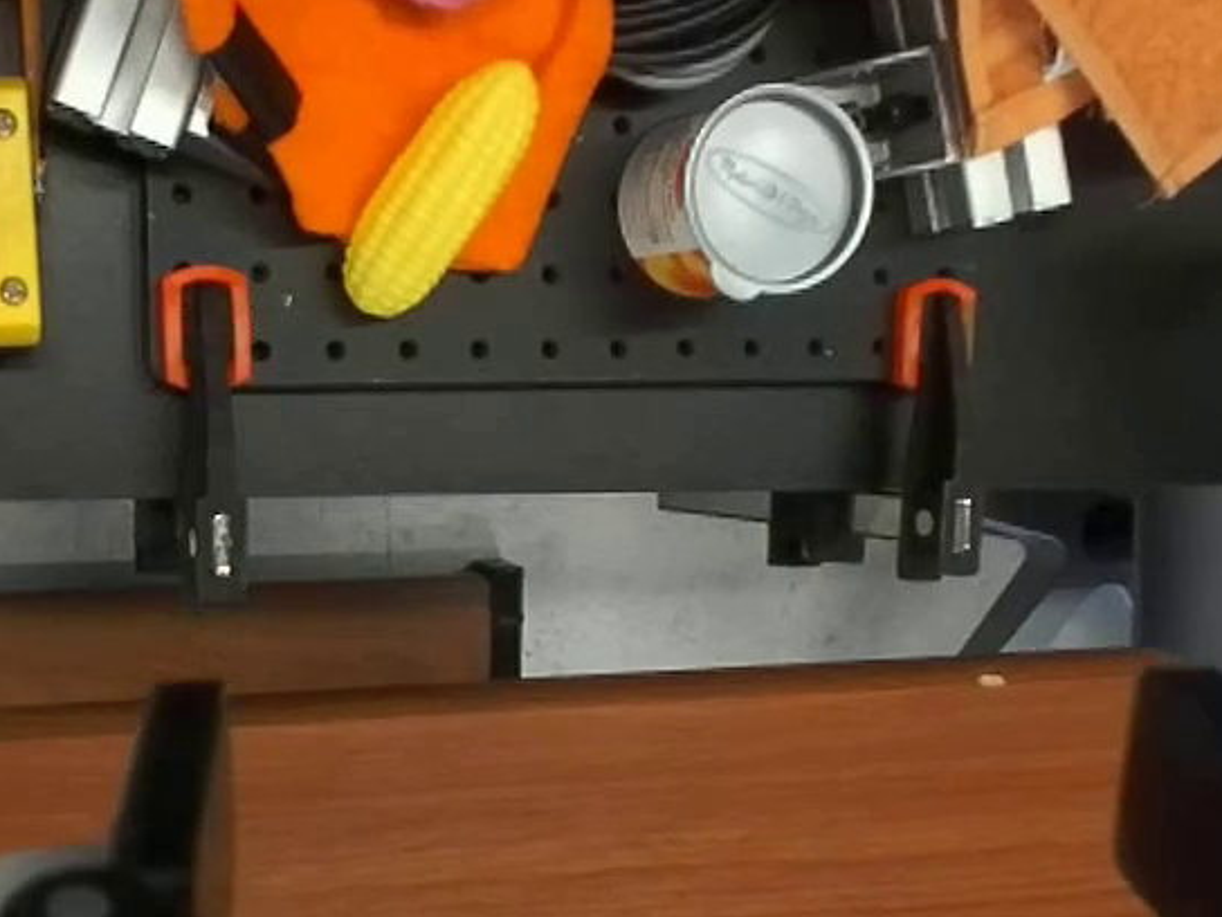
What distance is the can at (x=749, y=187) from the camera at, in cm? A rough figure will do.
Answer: 53 cm.
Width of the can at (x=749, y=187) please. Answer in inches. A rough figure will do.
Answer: 3 in.
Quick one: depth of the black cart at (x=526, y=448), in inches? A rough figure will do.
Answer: 23 in.
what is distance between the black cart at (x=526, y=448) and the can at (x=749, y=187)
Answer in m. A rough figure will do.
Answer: 0.12 m.
